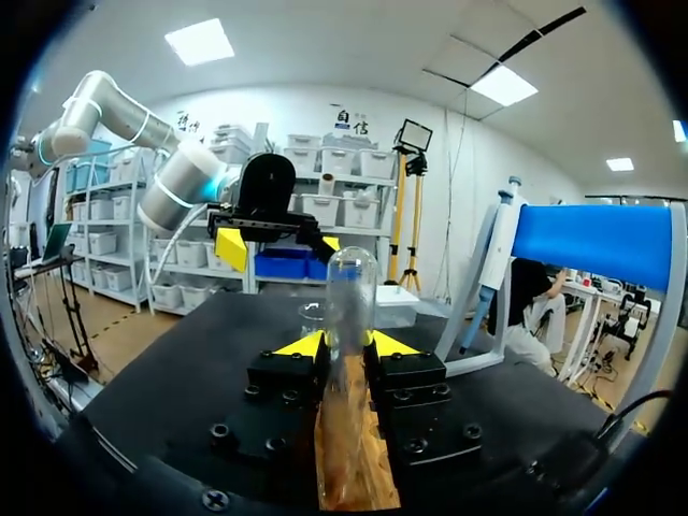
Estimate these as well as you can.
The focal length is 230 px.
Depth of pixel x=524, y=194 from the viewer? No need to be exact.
262 centimetres
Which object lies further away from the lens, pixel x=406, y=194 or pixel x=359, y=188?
pixel x=406, y=194
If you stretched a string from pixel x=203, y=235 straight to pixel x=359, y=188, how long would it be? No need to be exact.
167 centimetres
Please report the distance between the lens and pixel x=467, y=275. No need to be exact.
29 centimetres
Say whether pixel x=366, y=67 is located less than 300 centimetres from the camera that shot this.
yes
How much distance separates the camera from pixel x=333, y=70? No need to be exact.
185 centimetres
